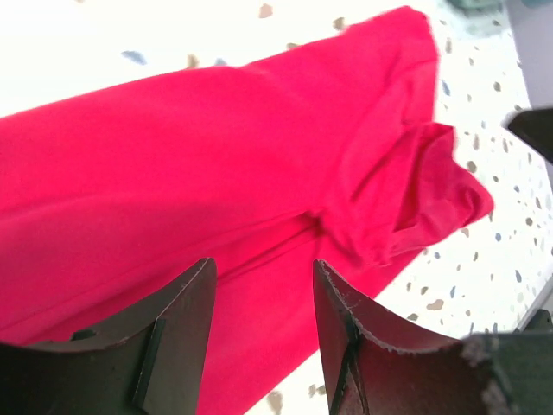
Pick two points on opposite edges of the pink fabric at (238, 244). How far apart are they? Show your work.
Physical size ≈ 22.1 cm
Opposite edges: (191, 71), (276, 382)
Apparent size = sqrt((276 - 191)^2 + (382 - 71)^2) = 322 px
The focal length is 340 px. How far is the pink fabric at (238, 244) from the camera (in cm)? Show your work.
Depth = focal length * physical size / apparent size = 340 * 22.1 / 322 = 23.3 cm
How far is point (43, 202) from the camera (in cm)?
17.0
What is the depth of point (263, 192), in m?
0.225
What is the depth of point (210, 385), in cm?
21.4
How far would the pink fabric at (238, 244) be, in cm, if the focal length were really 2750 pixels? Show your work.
Depth = focal length * physical size / apparent size = 2750 * 22.1 / 322 = 188.7 cm
